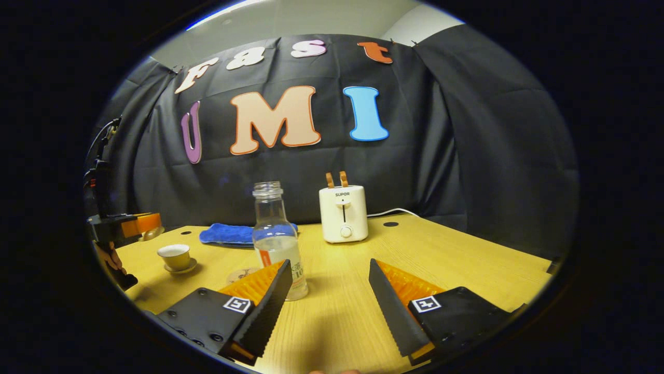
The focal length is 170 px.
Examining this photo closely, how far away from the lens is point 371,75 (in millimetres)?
653

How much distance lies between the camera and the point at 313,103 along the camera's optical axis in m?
0.631

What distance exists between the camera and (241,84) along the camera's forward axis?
56.6 centimetres

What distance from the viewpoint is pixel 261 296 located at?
0.080 m

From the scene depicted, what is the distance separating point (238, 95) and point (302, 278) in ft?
2.824

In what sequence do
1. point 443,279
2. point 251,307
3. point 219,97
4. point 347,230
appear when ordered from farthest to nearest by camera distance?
1. point 219,97
2. point 347,230
3. point 443,279
4. point 251,307

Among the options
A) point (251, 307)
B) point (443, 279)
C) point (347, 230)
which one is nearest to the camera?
point (251, 307)

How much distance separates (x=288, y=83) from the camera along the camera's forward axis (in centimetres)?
60.6

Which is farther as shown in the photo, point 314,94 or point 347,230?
point 314,94

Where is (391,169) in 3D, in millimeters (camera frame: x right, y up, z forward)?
(265, 109, 688)

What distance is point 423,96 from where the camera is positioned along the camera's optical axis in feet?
2.128

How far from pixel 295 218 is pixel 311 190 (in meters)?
0.156

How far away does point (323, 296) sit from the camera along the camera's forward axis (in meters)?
0.217

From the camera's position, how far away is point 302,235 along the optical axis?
56.5 centimetres

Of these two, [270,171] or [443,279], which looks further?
[270,171]

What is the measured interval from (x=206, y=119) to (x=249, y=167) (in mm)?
385

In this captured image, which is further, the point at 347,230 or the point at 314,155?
the point at 314,155

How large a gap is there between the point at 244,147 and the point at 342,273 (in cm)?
64.4

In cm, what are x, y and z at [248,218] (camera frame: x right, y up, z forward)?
(-37.6, -13.7, 66.5)

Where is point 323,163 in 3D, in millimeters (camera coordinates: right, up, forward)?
(-33, 131, 666)

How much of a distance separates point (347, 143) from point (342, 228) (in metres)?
0.411

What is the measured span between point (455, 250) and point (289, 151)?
0.682m

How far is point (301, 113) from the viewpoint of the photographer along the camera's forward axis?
62.6cm
